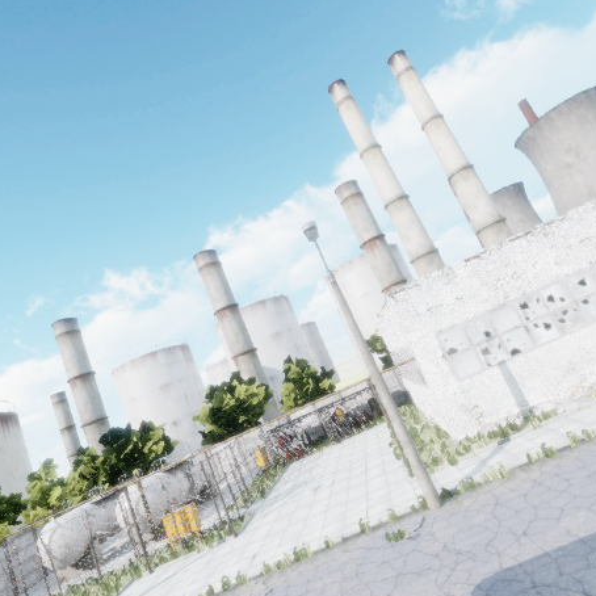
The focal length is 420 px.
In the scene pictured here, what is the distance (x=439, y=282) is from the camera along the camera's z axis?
67.8ft

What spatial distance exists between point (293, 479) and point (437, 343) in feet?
50.3

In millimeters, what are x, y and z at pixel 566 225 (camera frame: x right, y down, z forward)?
(13117, -3574, 20139)

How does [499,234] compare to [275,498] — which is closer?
[275,498]

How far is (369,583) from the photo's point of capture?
1145cm

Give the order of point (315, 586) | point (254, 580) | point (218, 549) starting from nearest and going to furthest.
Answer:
point (315, 586) → point (254, 580) → point (218, 549)

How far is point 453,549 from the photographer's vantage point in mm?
11222

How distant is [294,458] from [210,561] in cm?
1731

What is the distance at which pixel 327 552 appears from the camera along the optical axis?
14.7 m

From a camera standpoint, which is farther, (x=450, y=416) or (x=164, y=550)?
(x=164, y=550)

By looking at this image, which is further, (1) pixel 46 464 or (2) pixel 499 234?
(1) pixel 46 464

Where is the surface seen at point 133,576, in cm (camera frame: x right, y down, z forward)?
(-854, 1448, 2234)

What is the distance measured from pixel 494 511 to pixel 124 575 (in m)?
19.9

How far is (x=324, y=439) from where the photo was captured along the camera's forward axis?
39.4m

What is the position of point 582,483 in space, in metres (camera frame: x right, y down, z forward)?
(7.87, 5.13, 11.54)

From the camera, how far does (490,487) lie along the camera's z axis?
13.9 m

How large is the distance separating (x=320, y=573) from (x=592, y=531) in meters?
7.88

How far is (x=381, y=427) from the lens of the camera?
3404 centimetres

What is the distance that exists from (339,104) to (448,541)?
1659 inches

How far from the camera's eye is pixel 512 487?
13204 millimetres

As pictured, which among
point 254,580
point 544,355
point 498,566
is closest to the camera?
point 498,566

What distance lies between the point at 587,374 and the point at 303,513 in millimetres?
14728

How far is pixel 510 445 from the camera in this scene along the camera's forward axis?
55.6 feet
